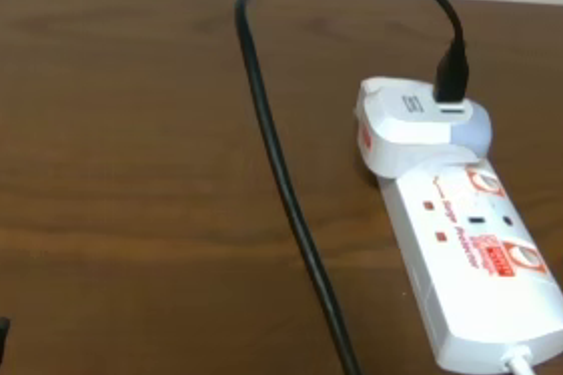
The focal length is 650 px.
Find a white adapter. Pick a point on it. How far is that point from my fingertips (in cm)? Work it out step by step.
Where the fingertips would meet: at (297, 332), depth ≈ 9.5 cm
White adapter: at (497, 315), depth ≈ 28.2 cm
Forward = object depth - fingertip depth = 28.2 - 9.5 = 18.7 cm
Right of the fingertips ≈ 8.7 cm
Down from the fingertips ≈ 6.2 cm
Distance = √(forward² + right² + down²) = √(18.7² + 8.7² + 6.2²) = 21.5 cm
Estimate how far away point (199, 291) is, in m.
0.31
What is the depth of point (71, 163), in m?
0.38
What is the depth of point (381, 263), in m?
0.33
